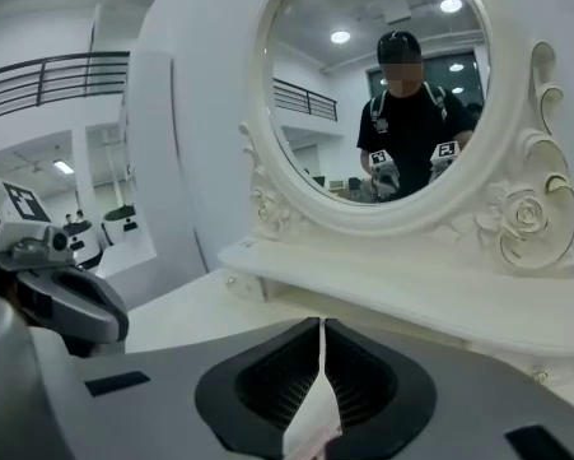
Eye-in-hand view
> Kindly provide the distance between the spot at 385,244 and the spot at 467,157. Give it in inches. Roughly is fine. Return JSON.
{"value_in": 7}
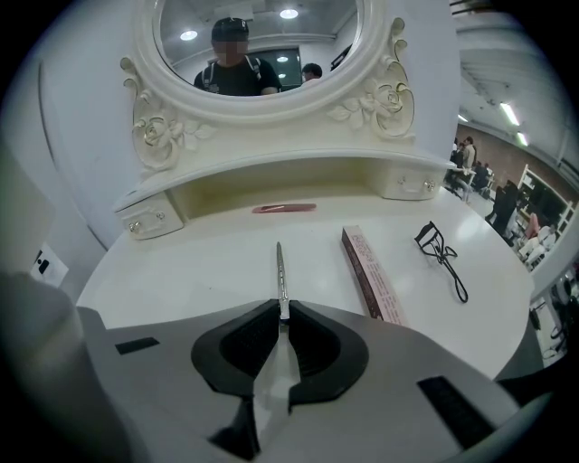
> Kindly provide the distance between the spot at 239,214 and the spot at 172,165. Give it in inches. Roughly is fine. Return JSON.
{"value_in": 9}
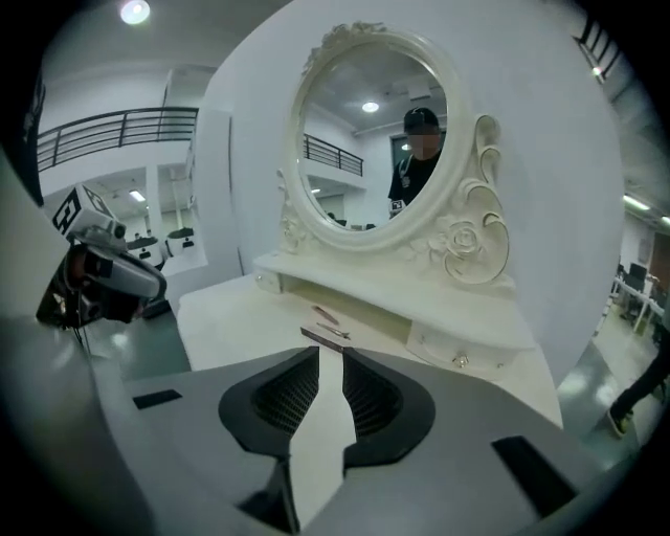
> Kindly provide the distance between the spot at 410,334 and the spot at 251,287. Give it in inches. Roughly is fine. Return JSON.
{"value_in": 21}
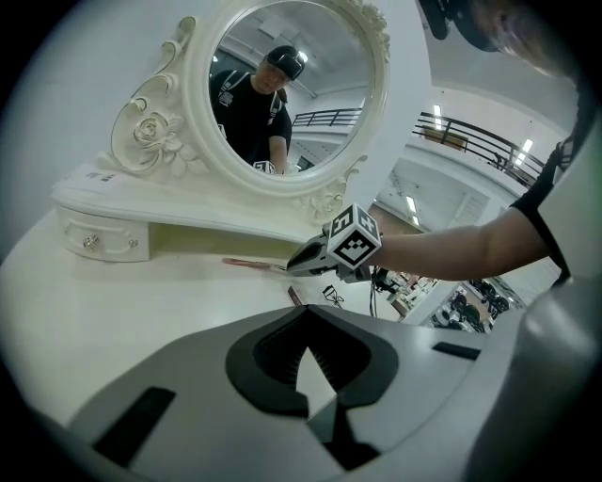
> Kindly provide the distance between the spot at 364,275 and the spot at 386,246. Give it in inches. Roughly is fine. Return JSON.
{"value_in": 3}
